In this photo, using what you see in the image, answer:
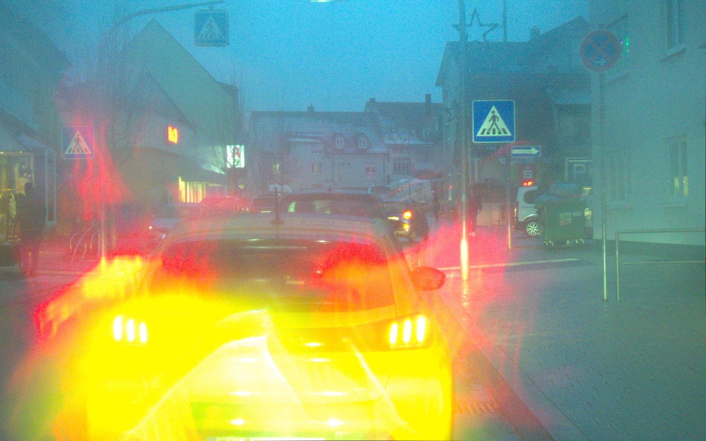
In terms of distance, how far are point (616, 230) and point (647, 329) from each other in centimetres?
1513

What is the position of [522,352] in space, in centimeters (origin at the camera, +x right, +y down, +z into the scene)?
(164, 129, 1204)

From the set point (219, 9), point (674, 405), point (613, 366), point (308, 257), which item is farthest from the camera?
point (219, 9)

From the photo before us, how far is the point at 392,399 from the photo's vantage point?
212 inches

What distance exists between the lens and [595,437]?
786cm

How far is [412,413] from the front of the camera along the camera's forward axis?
538 cm

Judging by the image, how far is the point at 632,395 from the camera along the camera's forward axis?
370 inches

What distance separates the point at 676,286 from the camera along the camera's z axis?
20.2m

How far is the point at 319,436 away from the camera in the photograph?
208 inches

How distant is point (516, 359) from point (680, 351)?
60.9 inches

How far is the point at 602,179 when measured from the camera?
113ft

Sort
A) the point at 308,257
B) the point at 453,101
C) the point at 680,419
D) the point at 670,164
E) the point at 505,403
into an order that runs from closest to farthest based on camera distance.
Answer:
1. the point at 308,257
2. the point at 680,419
3. the point at 505,403
4. the point at 453,101
5. the point at 670,164

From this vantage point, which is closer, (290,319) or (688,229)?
(290,319)

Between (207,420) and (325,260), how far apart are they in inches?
36.8

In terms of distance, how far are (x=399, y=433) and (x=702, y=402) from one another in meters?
4.21

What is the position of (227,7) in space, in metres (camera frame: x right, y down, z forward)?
(-2.78, -4.67, 28.46)

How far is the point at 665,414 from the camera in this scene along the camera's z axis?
855cm

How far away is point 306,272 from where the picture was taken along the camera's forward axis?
572 cm

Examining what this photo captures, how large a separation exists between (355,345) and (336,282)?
354mm

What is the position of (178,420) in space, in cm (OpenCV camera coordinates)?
(-73, 86, 534)

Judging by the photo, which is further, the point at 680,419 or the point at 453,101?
the point at 453,101

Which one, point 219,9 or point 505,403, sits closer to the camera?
point 505,403

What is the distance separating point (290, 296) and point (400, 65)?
55.4 ft
